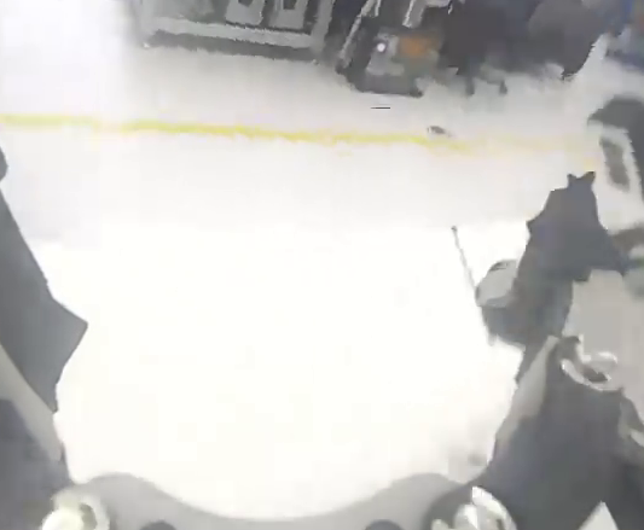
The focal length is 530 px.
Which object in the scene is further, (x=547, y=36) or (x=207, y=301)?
(x=547, y=36)

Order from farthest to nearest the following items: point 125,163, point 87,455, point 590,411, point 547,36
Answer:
1. point 547,36
2. point 125,163
3. point 87,455
4. point 590,411

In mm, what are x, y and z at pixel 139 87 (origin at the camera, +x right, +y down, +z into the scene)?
(-928, -909, 2529)

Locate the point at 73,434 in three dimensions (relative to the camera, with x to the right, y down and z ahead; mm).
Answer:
(-186, 119, 415)

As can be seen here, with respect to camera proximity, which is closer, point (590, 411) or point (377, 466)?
point (590, 411)

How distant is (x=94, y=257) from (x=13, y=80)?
88.26 inches

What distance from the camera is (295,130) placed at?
253.4cm

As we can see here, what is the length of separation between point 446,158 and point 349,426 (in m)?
2.33

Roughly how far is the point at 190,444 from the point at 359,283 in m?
0.28

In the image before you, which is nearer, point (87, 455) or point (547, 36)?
point (87, 455)

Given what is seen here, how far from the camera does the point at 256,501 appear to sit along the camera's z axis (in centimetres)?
41.8

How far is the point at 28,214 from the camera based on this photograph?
159.0 centimetres

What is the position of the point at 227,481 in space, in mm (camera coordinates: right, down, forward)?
(-72, 150, 423)

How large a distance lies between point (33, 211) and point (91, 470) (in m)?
1.44

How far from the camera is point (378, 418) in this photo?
504 millimetres

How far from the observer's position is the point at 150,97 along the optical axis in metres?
2.45

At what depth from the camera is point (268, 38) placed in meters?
3.16

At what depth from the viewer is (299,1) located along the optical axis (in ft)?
10.40

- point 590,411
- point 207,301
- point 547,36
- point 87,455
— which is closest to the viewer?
point 590,411

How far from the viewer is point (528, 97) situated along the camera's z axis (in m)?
3.86

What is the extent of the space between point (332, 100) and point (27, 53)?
1.65 metres

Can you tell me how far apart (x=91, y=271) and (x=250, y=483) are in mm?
266

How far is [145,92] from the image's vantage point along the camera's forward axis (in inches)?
97.44
